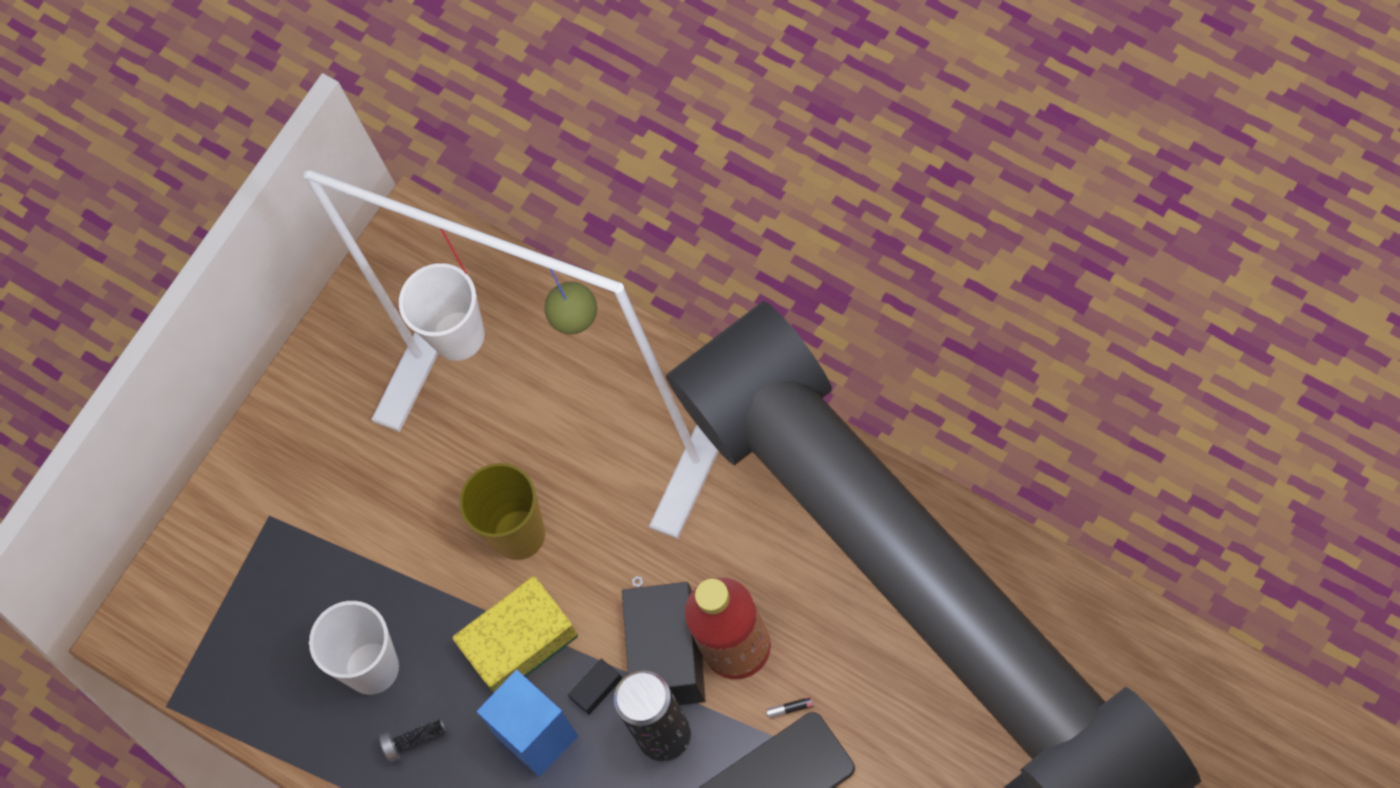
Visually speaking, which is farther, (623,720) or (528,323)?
(528,323)

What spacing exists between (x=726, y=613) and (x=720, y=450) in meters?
0.25

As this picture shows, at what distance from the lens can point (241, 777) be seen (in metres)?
4.31

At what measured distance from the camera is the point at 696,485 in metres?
3.60

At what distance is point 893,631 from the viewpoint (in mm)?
3529

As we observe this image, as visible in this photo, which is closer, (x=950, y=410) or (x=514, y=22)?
(x=950, y=410)

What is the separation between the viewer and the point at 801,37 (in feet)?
15.66

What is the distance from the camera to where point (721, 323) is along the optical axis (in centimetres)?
464.3

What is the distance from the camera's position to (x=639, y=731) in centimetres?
341.8

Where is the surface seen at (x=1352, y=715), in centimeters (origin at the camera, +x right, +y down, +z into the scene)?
(61.2, 30.1, 343.0)

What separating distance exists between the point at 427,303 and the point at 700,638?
0.41 m

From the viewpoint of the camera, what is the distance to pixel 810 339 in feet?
15.14

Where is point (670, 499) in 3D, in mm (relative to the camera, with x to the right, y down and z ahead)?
(-29, 104, 3601)

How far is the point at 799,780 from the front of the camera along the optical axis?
11.421 feet

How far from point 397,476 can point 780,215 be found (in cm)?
113.8

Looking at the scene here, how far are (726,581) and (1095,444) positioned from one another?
3.833 feet

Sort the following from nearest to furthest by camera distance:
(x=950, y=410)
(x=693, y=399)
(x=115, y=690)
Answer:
(x=693, y=399) → (x=115, y=690) → (x=950, y=410)
